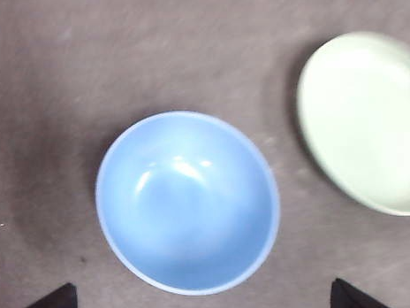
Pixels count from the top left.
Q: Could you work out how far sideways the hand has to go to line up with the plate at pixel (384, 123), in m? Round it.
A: 0.19 to the right
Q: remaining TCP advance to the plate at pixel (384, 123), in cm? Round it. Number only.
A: 33
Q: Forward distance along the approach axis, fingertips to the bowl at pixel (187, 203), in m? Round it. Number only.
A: 0.21
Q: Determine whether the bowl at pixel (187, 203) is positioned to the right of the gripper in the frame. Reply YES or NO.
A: NO
